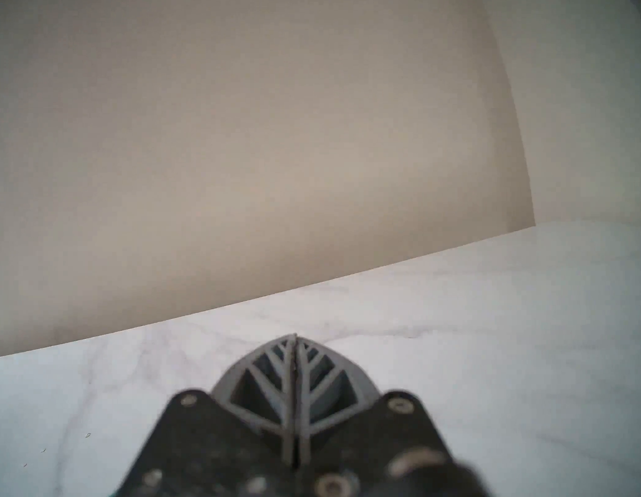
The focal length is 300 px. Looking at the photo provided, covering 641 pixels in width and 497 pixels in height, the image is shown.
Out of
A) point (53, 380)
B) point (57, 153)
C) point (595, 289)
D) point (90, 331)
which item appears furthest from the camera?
point (90, 331)

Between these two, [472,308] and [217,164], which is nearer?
[472,308]

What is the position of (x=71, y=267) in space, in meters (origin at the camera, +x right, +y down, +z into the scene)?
(-0.809, 0.057, 0.853)

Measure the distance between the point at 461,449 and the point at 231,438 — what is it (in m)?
0.232

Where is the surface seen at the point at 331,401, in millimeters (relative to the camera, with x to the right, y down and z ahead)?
(4, 47, 88)

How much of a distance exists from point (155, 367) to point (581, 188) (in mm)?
1090

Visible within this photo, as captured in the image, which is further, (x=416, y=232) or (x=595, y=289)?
(x=416, y=232)

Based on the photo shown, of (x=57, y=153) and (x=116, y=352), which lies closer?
(x=116, y=352)

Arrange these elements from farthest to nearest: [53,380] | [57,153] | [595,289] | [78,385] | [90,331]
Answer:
[90,331], [57,153], [53,380], [78,385], [595,289]

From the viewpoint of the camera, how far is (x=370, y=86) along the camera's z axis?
0.840 m

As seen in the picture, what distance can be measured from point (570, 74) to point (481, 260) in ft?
1.798

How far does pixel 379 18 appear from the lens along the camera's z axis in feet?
2.641

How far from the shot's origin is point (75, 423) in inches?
13.40

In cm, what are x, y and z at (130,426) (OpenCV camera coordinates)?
(-23.8, 22.5, 32.5)

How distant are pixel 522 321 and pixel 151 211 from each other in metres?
0.926

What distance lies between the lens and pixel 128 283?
877 mm

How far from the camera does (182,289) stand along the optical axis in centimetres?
89.5

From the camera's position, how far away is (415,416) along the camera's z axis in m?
0.068

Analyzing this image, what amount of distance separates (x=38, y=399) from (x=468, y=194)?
1.181 meters

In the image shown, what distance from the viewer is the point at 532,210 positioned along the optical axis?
0.948m

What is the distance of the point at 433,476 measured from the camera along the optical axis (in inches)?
1.81

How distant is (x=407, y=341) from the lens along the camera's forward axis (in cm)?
39.6

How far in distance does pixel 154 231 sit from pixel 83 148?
0.340 meters
